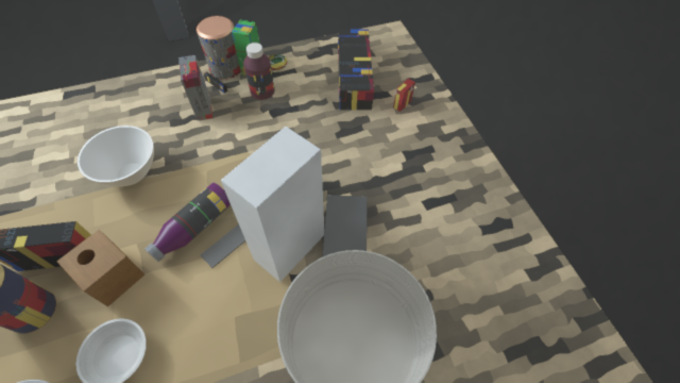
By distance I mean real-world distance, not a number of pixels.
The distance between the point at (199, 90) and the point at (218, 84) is 10.2 cm.
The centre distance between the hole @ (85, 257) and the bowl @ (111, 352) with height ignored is 13.2 cm.
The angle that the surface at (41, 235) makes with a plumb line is 90 deg.
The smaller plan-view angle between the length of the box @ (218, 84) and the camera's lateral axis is 41 deg.
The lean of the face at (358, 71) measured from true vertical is 90 deg.
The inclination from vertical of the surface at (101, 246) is 90 deg.
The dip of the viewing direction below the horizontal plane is 57 deg.
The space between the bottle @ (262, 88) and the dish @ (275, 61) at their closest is 3.6 cm.
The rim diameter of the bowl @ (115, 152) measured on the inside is 11.8 cm.
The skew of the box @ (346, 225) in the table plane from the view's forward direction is 2 deg.
